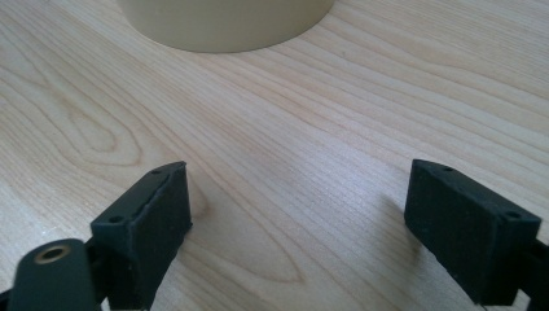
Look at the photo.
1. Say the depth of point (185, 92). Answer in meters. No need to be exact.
0.13
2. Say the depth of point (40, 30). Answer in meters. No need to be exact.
0.15
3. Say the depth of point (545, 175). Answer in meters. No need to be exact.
0.11
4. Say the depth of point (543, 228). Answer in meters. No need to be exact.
0.10
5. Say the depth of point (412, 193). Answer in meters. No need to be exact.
0.09
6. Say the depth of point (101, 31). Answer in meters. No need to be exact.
0.15
